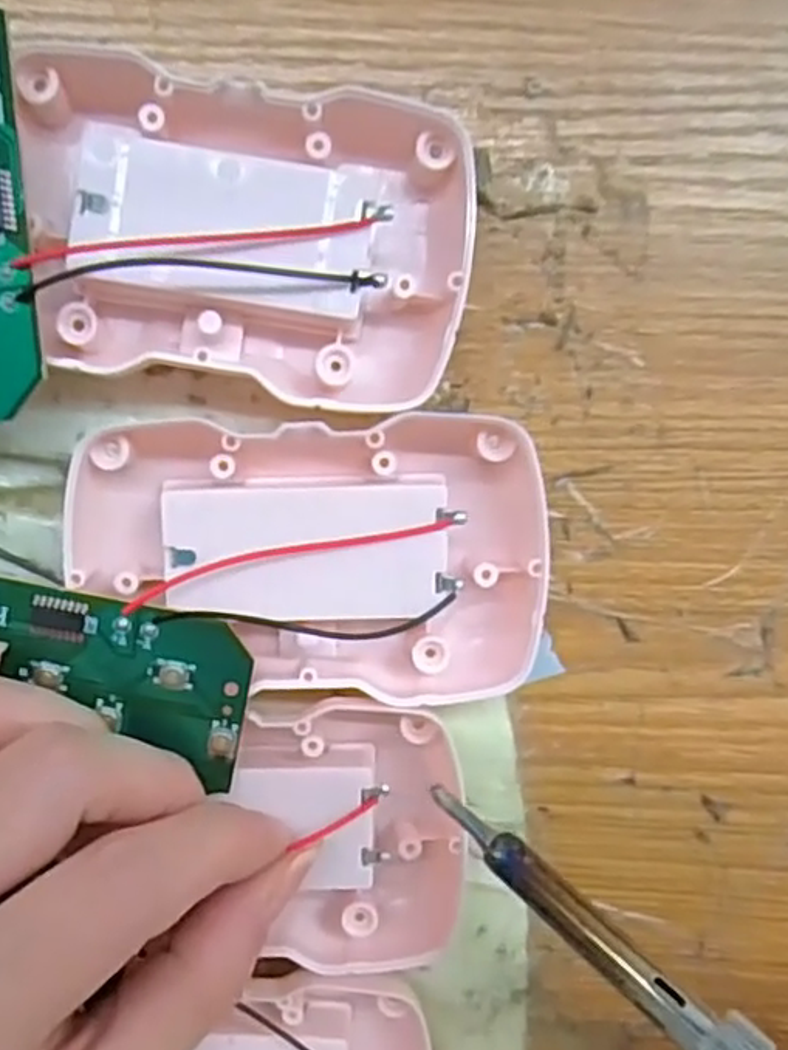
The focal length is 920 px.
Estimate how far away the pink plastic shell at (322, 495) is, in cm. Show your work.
Endpoints: (63, 560), (551, 560)
Actual size ≈ 9.5 cm
Apparent size = 551 - 63 = 488 px
Distance from the camera = focal length · actual size / apparent size = 920 · 9.5 / 488 = 17.9 cm
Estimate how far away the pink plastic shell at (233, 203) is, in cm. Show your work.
Endpoints: (30, 230), (477, 230)
Actual size ≈ 8.3 cm
Apparent size = 477 - 30 = 447 px
Distance from the camera = focal length · actual size / apparent size = 920 · 8.3 / 447 = 17.1 cm
